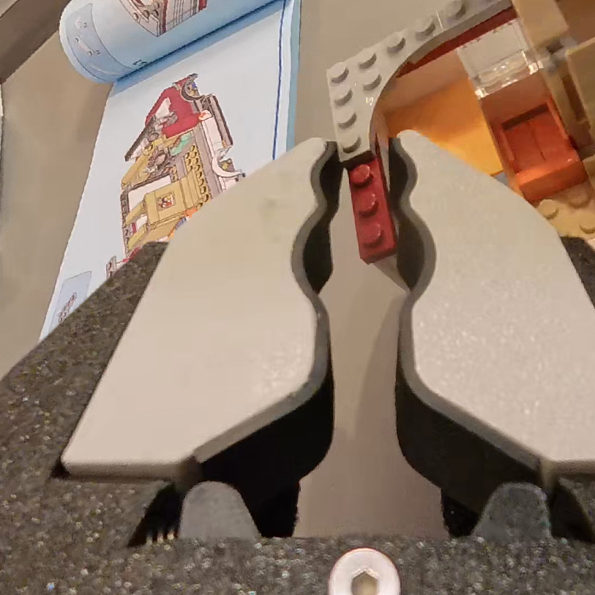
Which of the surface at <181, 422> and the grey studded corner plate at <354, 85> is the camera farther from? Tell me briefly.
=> That would be the grey studded corner plate at <354, 85>.
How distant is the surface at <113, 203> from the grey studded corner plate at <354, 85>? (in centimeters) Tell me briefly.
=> It's about 18.5 cm.
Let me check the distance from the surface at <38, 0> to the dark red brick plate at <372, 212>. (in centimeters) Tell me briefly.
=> Estimated: 50.4 cm.
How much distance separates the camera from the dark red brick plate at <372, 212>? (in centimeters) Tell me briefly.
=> Maybe 12.3 cm.
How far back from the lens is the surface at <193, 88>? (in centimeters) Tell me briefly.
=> About 29.0 cm from the camera.
